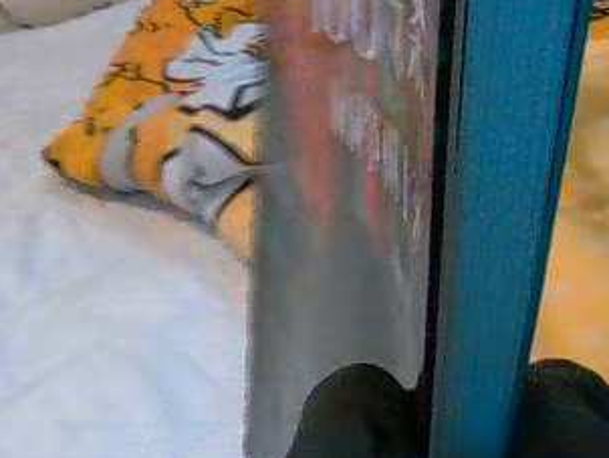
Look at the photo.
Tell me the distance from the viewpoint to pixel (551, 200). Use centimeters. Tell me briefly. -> Pixel (551, 200) sits about 6.4 cm away.
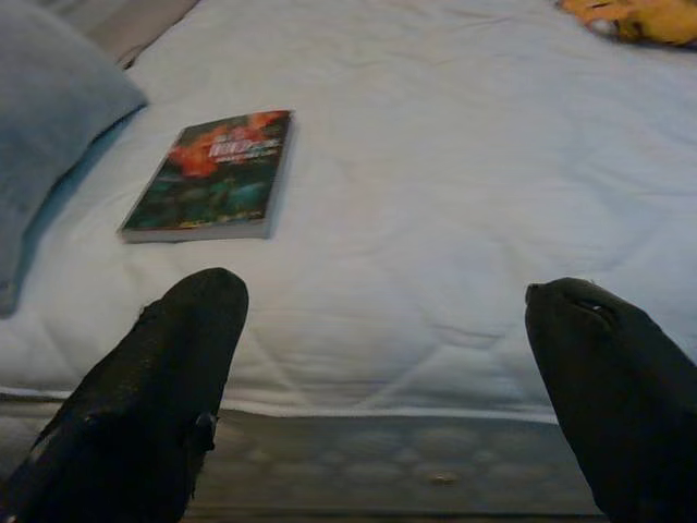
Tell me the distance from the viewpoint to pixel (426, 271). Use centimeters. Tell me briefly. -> Pixel (426, 271) sits about 36.5 cm away.
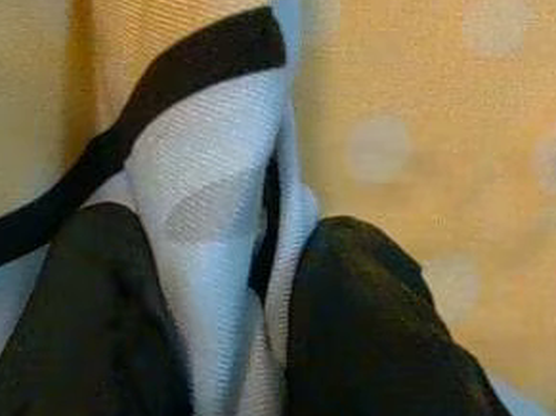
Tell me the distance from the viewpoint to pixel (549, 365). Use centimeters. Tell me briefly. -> Pixel (549, 365) sits about 12.5 cm away.
